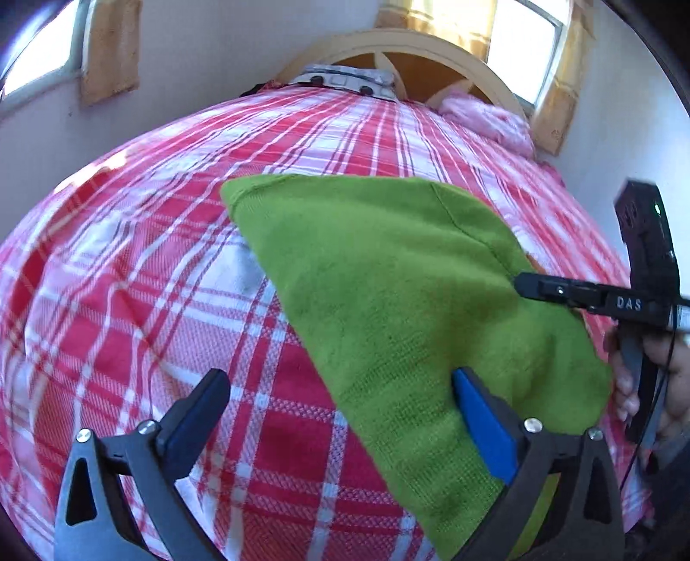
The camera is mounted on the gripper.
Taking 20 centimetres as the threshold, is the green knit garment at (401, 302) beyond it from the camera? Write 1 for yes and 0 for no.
0
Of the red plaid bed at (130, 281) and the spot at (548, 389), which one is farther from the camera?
Probably the red plaid bed at (130, 281).
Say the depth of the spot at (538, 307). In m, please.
0.135 metres from the camera.
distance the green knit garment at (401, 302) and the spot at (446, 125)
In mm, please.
Best guess: 1039 millimetres.
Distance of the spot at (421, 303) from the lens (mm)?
Roughly 112 millimetres from the viewpoint.
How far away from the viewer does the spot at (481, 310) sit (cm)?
12.3 centimetres, roughly.
